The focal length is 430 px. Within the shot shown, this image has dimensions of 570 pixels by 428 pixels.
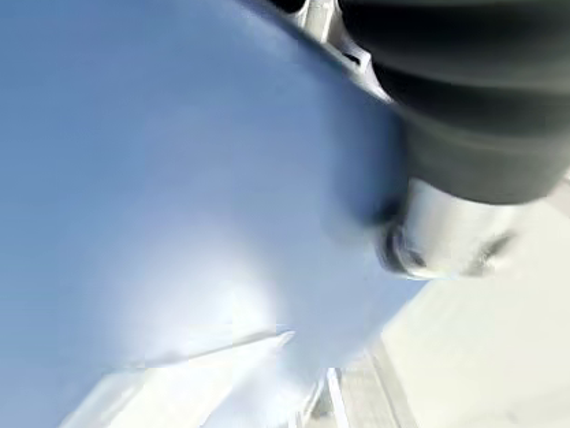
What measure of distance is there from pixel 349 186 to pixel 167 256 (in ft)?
0.163

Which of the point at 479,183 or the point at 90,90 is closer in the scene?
the point at 90,90

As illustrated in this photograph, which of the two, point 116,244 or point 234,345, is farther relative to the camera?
point 234,345

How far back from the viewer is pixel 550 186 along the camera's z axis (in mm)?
86

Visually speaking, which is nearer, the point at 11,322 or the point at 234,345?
the point at 11,322

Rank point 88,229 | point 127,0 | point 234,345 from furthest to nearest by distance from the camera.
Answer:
point 234,345 → point 88,229 → point 127,0

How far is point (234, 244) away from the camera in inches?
4.17

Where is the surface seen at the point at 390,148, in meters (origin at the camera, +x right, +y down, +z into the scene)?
(0.026, -0.017, 0.111)

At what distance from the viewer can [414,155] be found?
0.311 feet

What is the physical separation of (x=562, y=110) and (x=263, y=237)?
0.218ft

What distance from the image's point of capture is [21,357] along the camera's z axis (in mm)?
92

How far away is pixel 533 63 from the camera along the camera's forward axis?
0.187 ft

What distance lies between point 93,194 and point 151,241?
18mm

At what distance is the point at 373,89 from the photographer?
0.319 feet

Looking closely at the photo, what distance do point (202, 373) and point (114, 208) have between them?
0.237 feet

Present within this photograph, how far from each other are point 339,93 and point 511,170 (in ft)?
0.117

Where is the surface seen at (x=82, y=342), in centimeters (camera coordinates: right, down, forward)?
(-4.8, 3.0, 10.0)

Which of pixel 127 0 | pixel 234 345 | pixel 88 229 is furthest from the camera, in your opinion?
pixel 234 345

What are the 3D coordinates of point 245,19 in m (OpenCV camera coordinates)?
(-0.007, -0.033, 0.071)

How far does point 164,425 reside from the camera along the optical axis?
0.141 meters

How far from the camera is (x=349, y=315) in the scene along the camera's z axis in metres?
0.159

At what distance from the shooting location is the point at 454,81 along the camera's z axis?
67 millimetres

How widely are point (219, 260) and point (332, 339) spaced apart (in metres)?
0.075
